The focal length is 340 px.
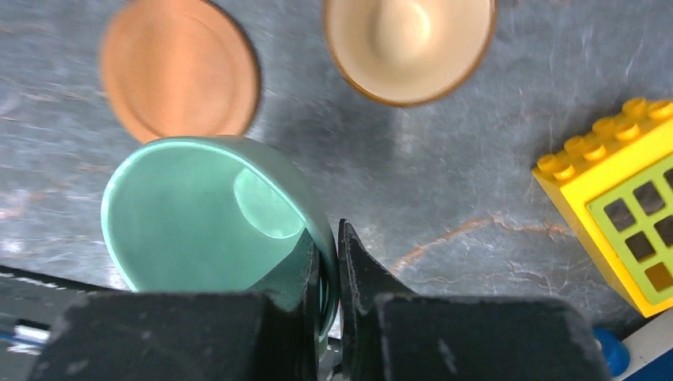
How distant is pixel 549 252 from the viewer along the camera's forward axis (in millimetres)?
213

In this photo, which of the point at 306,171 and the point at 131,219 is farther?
the point at 306,171

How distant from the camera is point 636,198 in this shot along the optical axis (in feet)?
0.561

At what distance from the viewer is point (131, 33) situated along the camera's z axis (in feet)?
0.608

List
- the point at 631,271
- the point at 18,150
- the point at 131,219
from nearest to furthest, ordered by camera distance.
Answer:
the point at 131,219 → the point at 631,271 → the point at 18,150

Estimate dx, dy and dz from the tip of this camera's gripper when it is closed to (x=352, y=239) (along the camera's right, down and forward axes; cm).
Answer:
(0.8, 0.0, -3.1)

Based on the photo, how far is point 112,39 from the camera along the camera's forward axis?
7.36 inches

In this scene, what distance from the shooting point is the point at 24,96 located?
0.684ft

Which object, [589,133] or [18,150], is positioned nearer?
[589,133]

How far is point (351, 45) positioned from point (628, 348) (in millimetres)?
255

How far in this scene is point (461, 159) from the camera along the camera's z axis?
0.199 meters

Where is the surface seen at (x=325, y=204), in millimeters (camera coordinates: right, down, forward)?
(-6, 8, 215)

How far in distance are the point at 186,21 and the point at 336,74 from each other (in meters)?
0.084

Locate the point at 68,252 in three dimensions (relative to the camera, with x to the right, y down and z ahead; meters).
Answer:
(-0.192, 0.044, 0.245)

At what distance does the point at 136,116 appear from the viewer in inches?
7.89

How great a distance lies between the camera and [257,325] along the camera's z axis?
1.25 inches

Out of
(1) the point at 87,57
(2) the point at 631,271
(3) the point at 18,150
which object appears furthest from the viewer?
(3) the point at 18,150

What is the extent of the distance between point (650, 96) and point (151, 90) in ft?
0.891

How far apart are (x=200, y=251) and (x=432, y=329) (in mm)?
143

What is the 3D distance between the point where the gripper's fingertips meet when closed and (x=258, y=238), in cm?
4.6

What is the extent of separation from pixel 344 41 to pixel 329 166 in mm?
86

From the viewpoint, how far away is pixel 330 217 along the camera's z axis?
0.218 metres

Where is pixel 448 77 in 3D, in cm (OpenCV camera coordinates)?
(4.4, -4.5, 13.3)

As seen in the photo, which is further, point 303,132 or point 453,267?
point 453,267

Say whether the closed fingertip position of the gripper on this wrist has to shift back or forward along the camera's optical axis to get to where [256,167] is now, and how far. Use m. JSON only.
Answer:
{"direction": "back", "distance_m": 0.044}

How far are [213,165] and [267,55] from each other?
0.076 metres

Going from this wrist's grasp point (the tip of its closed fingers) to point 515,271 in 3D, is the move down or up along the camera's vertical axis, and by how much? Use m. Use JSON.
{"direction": "down", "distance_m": 0.034}
